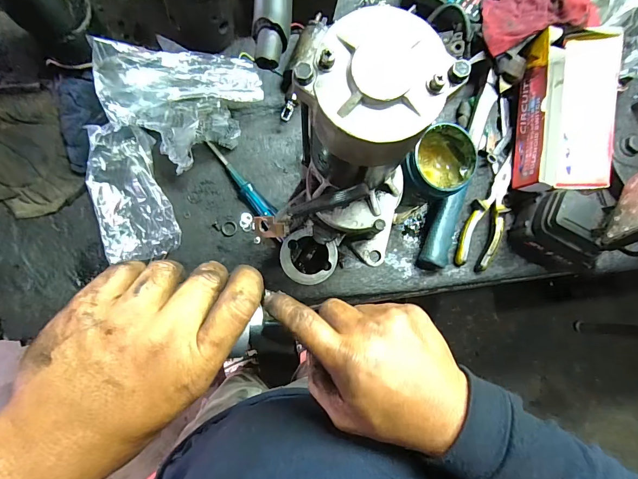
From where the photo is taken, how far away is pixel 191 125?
0.422m

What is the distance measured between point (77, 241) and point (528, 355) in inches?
57.00

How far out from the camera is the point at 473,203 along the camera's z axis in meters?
0.543

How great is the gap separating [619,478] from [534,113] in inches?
17.18

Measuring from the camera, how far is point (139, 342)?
178 millimetres

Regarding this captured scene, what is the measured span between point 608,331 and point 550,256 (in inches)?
47.65

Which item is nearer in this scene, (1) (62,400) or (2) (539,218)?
(1) (62,400)

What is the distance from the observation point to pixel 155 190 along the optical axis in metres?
0.473

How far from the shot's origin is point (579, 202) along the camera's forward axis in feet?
1.513

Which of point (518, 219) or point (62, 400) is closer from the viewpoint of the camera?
point (62, 400)

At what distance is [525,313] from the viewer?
4.350 feet

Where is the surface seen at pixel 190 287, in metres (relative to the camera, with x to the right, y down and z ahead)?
(-0.078, 0.030, 0.213)

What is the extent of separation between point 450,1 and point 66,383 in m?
0.648

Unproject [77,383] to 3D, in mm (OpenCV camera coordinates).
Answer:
(-118, 71, 170)

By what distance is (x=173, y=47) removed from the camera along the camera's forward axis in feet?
1.563

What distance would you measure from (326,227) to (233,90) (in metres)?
0.251

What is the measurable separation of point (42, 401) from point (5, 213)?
40.6 centimetres

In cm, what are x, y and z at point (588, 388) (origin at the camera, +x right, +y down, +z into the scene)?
(104.4, 57.8, 134.0)

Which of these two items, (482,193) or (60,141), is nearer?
(60,141)

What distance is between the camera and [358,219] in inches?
12.83

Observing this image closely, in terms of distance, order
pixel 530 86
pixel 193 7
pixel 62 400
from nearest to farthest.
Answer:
1. pixel 62 400
2. pixel 193 7
3. pixel 530 86

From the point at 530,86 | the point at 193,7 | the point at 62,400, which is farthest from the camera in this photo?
the point at 530,86

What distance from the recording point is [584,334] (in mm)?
1355
